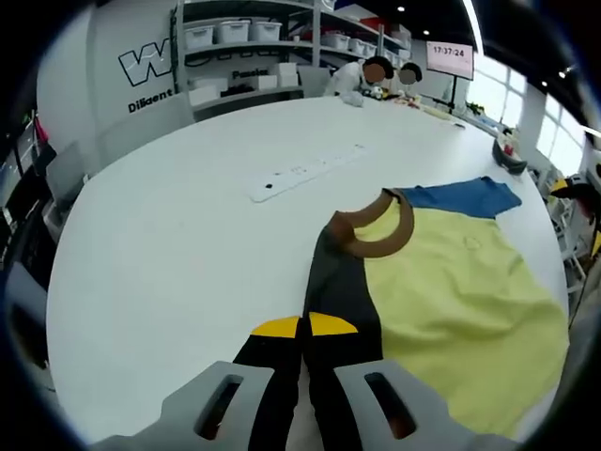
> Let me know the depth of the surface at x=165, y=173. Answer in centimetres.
Maybe 32.1 cm.
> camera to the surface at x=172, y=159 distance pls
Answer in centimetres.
Close to 36.8 cm.
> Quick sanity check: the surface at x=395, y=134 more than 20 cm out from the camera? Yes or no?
Yes.
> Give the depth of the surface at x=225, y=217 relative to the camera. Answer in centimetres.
Roughly 22.6 cm.
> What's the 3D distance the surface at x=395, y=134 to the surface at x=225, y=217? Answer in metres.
0.485 m or so.
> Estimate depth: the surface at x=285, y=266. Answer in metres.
Around 0.179 m.
